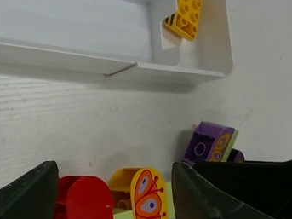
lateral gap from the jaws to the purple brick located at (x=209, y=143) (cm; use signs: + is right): 7.8
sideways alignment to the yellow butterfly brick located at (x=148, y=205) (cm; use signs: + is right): 1.9
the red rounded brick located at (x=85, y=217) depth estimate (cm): 23.7
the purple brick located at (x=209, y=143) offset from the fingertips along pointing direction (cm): 10.7
